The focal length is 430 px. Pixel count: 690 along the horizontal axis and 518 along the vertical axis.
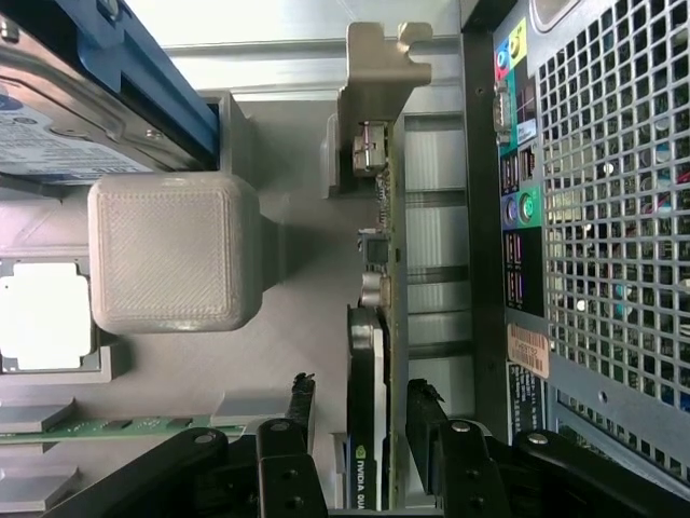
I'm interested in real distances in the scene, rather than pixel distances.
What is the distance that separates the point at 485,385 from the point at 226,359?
0.427 feet

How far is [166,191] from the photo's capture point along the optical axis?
0.07 meters

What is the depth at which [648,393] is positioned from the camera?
0.380 feet

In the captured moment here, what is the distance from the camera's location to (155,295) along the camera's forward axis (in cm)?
7.3

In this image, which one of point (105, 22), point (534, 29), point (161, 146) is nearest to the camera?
point (105, 22)

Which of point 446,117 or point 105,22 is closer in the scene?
point 105,22

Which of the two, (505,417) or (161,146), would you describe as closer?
(161,146)

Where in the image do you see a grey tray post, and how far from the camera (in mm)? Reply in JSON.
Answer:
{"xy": [174, 254], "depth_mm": 73}

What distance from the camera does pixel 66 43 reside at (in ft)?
0.26

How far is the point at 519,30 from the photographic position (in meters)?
0.18

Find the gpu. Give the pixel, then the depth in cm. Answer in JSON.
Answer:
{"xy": [367, 357], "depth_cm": 14.2}

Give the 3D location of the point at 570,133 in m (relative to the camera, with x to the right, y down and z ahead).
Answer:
(0.079, -0.045, 0.146)

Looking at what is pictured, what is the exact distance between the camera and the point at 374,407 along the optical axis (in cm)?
14.2

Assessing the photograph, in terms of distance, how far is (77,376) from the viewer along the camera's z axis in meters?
0.20

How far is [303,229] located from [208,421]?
0.10m

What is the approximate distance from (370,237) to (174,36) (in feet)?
0.52

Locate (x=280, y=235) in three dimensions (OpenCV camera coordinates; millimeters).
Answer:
(-32, -14, 212)

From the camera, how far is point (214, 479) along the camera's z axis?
9.1cm

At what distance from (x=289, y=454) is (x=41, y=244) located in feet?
0.61
